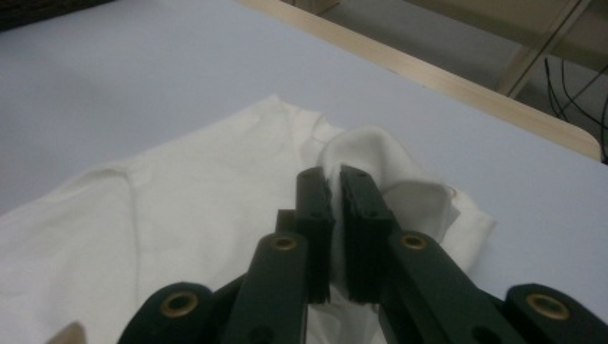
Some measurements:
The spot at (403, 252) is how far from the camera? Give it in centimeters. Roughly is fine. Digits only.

6

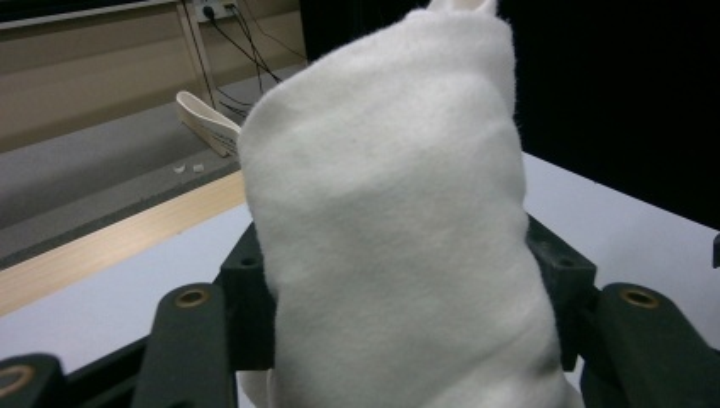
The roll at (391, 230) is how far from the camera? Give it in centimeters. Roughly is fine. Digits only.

6

